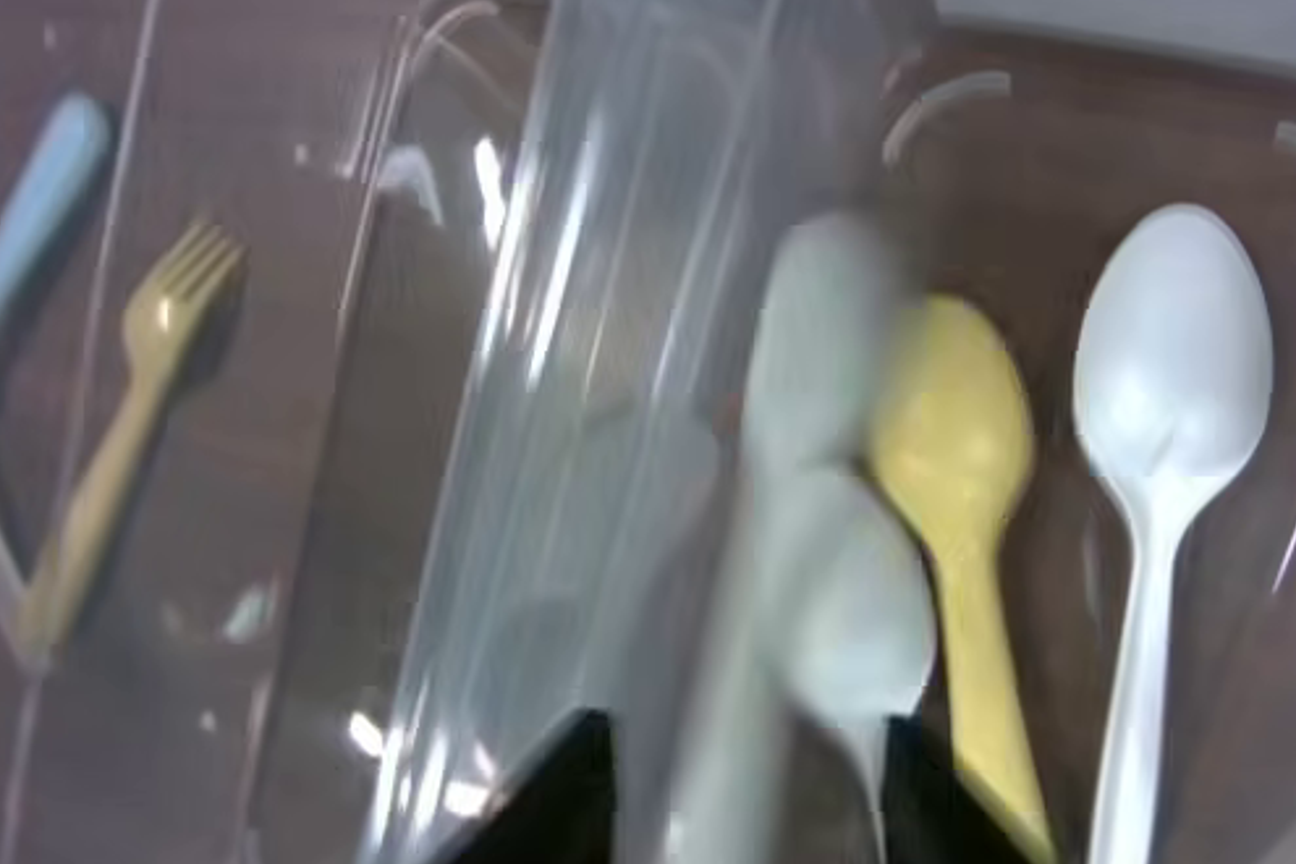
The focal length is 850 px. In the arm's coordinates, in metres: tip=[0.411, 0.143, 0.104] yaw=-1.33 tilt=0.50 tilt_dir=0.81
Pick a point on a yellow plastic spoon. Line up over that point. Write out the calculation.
Yellow plastic spoon: at (956, 459)
Going straight down, the gripper lands at: (871, 593)
Offset right in the image ≈ 0.018 m
Offset up in the image ≈ 0.031 m
Image right, in the arm's axes = (cos(yaw), sin(yaw)) = (cos(-1.33), sin(-1.33)) = (0.238, -0.971)
Image up, in the arm's axes = (-sin(yaw), cos(yaw)) = (0.971, 0.238)
Move = offset right × image right + offset up × image up = 0.018 × (0.238, -0.971) + 0.031 × (0.971, 0.238) = (0.034, -0.010) m
New position = tip + move = (0.411, 0.143) + (0.034, -0.010) = (0.445, 0.133) m
Distance to move = √(0.034² + (-0.010)²) = 0.035 m
Lined up before the move (within 0.02 m)? 0.035 ≥ 0.02, so no
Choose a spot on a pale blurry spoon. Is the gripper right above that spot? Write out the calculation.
Pale blurry spoon: at (818, 328)
Going straight down, the gripper lands at: (871, 593)
Offset right in the image ≈ -0.013 m
Offset up in the image ≈ 0.060 m
Image right, in the arm's axes = (cos(yaw), sin(yaw)) = (cos(-1.33), sin(-1.33)) = (0.238, -0.971)
Image up, in the arm's axes = (-sin(yaw), cos(yaw)) = (0.971, 0.238)
Move = offset right × image right + offset up × image up = -0.013 × (0.238, -0.971) + 0.060 × (0.971, 0.238) = (0.055, 0.027) m
New position = tip + move = (0.411, 0.143) + (0.055, 0.027) = (0.466, 0.170) m
Distance to move = √(0.055² + 0.027²) = 0.061 m
Lined up (within 0.02 m)? 0.061 ≥ 0.02, so no
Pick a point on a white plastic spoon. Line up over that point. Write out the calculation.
White plastic spoon: at (1174, 367)
Going straight down, the gripper lands at: (871, 593)
Offset right in the image ≈ 0.062 m
Offset up in the image ≈ 0.051 m
Image right, in the arm's axes = (cos(yaw), sin(yaw)) = (cos(-1.33), sin(-1.33)) = (0.238, -0.971)
Image up, in the arm's axes = (-sin(yaw), cos(yaw)) = (0.971, 0.238)
Move = offset right × image right + offset up × image up = 0.062 × (0.238, -0.971) + 0.051 × (0.971, 0.238) = (0.064, -0.048) m
New position = tip + move = (0.411, 0.143) + (0.064, -0.048) = (0.475, 0.095) m
Distance to move = √(0.064² + (-0.048)²) = 0.080 m
Lined up before the move (within 0.02 m)? 0.080 ≥ 0.02, so no
